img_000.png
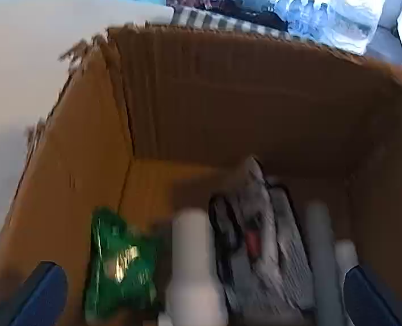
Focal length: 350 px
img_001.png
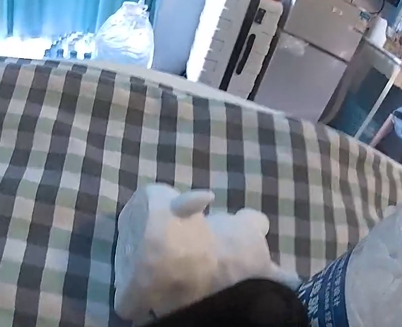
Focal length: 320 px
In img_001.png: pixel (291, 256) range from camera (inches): 5.8
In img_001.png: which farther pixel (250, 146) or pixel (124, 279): pixel (250, 146)
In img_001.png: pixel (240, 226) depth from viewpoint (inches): 4.4
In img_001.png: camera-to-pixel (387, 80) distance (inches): 56.3
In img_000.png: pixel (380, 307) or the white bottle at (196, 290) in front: pixel (380, 307)
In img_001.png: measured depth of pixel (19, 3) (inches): 56.6
